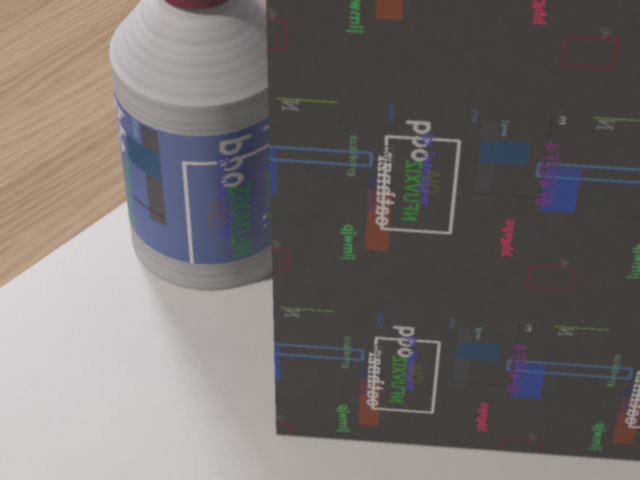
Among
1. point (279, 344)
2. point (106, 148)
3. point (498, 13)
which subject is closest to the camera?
point (498, 13)

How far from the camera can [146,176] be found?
1.752 ft

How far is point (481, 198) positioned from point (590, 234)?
0.035 meters

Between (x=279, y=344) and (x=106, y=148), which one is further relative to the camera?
(x=106, y=148)

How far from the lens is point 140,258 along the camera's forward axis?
1.888 ft

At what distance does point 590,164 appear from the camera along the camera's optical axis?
417mm

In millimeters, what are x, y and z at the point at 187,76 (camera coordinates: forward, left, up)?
(500, 44, 55)

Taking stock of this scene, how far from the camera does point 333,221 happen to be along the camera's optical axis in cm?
44.2

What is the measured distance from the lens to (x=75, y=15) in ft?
6.412

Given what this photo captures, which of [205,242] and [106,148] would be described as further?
[106,148]

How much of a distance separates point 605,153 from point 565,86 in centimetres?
2.7

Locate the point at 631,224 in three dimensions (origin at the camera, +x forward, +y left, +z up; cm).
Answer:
(43.3, -9.0, 0.4)

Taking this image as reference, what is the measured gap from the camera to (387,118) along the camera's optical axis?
0.411m

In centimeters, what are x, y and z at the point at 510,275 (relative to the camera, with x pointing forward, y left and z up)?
(45.2, -5.8, -1.1)

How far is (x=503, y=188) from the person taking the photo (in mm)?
427

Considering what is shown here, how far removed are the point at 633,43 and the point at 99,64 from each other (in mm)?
1550

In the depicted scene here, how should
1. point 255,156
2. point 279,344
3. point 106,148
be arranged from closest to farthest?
point 279,344 < point 255,156 < point 106,148

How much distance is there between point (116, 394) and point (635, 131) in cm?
21.9

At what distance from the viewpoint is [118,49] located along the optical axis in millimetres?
515

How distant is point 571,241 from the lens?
1.442 ft

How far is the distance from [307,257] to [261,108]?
7.9 cm

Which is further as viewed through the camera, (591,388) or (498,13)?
(591,388)

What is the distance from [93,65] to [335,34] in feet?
5.012
